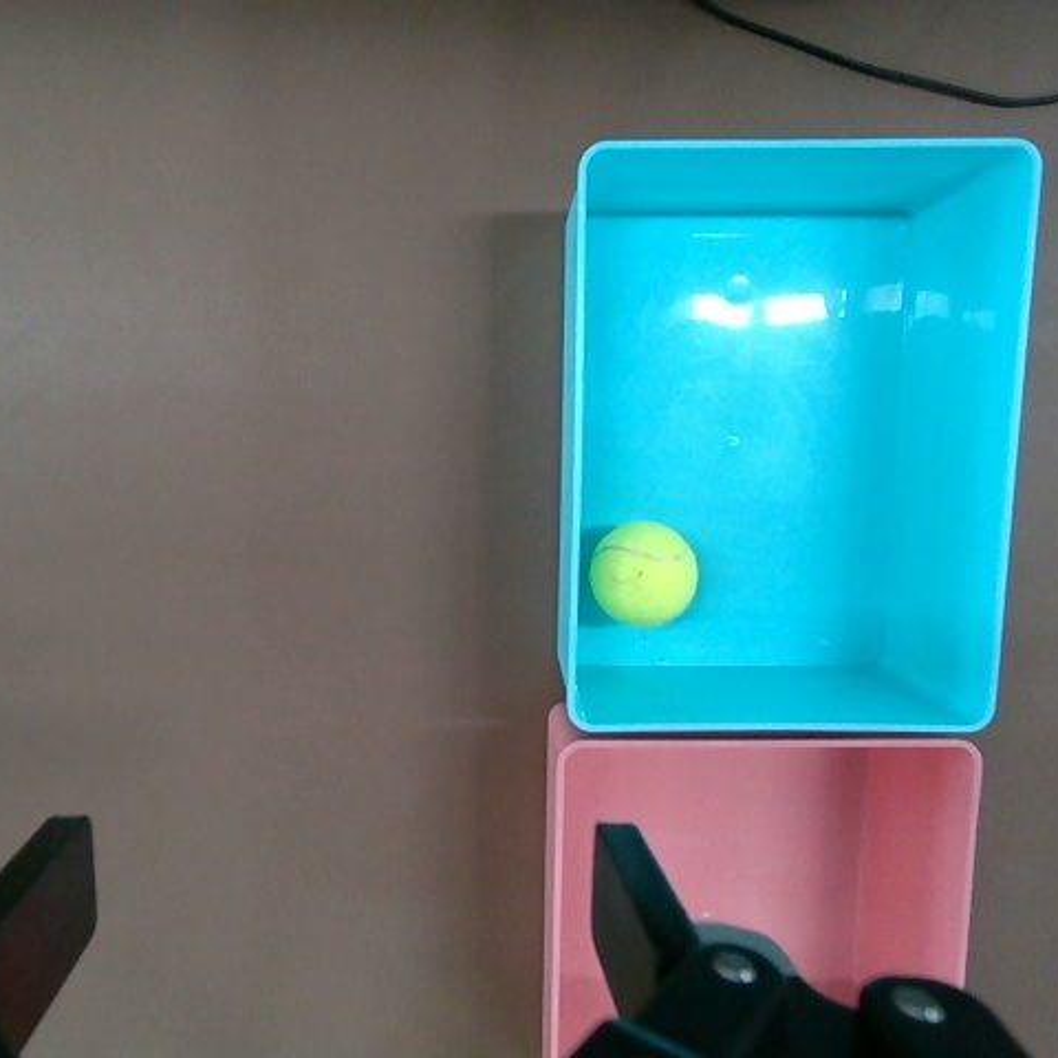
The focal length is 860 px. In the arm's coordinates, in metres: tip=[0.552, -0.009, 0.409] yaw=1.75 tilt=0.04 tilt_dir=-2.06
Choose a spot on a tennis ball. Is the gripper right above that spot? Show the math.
Tennis ball: pixel (644, 574)
Spot straight below the gripper: (406, 567)
Offset right in the image: about 0.145 m
Offset up in the image: about 0.001 m
Image right, in the arm's axes = (cos(yaw), sin(yaw)) = (cos(1.75), sin(1.75)) = (-0.178, 0.984)
Image up, in the arm's axes = (-sin(yaw), cos(yaw)) = (-0.984, -0.178)
Move = offset right * image right + offset up * image up = 0.145 * (-0.178, 0.984) + 0.001 * (-0.984, -0.178) = (-0.027, 0.143) m
New position = tip + move = (0.552, -0.009) + (-0.027, 0.143) = (0.525, 0.134) m
Distance to move = sqrt((-0.027)^2 + 0.143^2) = 0.146 m
Lined up (within 0.02 m)? 0.146 >= 0.02, so no
